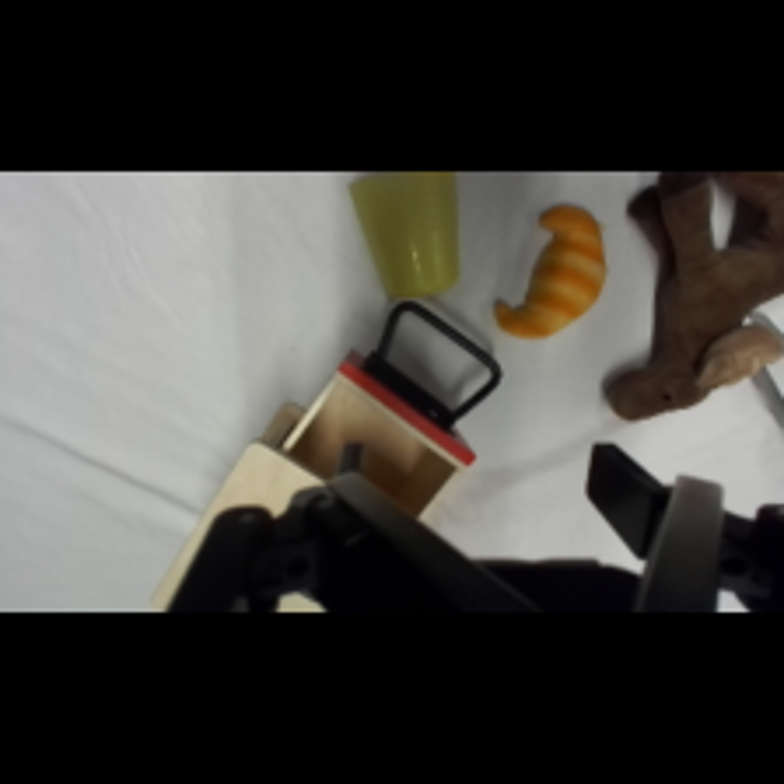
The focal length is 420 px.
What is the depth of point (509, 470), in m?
0.412
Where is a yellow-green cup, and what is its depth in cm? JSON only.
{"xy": [411, 218], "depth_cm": 29.1}
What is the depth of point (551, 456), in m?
0.408
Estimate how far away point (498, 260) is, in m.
0.362
